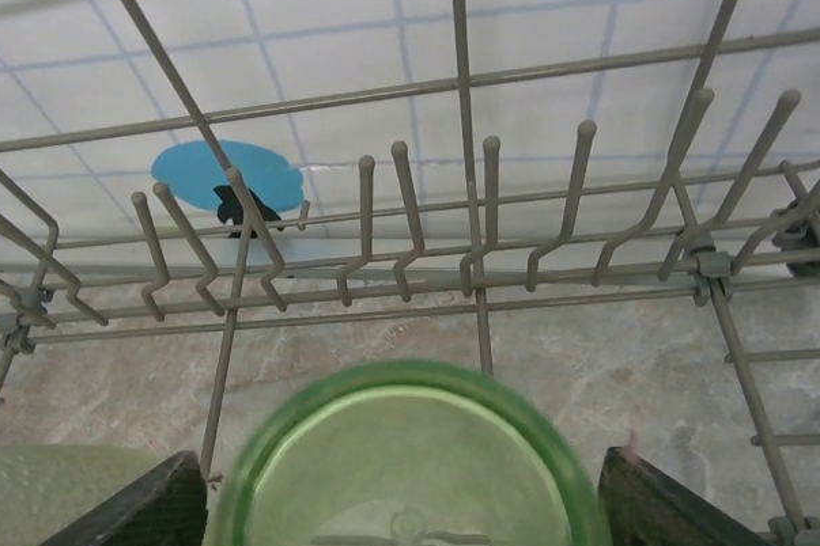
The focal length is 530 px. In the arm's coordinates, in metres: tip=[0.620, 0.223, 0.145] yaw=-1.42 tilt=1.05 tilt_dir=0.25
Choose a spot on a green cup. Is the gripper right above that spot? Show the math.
Green cup: at (407, 484)
Where the gripper would land: (410, 492)
Error right in the picture ≈ -0.001 m
Error up in the picture ≈ 0.002 m
Picture right, in the arm's axes = (cos(yaw), sin(yaw)) = (cos(-1.42), sin(-1.42)) = (0.150, -0.989)
Picture up, in the arm's axes = (-sin(yaw), cos(yaw)) = (0.989, 0.150)
Move = error right · picture right + error up · picture up = -0.001 · (0.150, -0.989) + 0.002 · (0.989, 0.150) = (0.002, 0.001) m
Target = tip + move = (0.620, 0.223) + (0.002, 0.001) = (0.622, 0.224) m
Distance to move = √(0.002² + 0.001²) = 0.002 m
Lined up (within 0.02 m)? 0.002 < 0.02, so yes
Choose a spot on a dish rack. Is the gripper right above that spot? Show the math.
Dish rack: at (709, 270)
Where the gripper would land: (410, 492)
Error right in the picture ≈ 0.104 m
Error up in the picture ≈ 0.093 m
Picture right, in the arm's axes = (cos(yaw), sin(yaw)) = (cos(-1.42), sin(-1.42)) = (0.150, -0.989)
Picture up, in the arm's axes = (-sin(yaw), cos(yaw)) = (0.989, 0.150)
Move = error right · picture right + error up · picture up = 0.104 · (0.150, -0.989) + 0.093 · (0.989, 0.150) = (0.108, -0.089) m
Target = tip + move = (0.620, 0.223) + (0.108, -0.089) = (0.728, 0.134) m
Distance to move = √(0.108² + (-0.089)²) = 0.140 m
Lined up (within 0.02 m)? 0.140 ≥ 0.02, so no
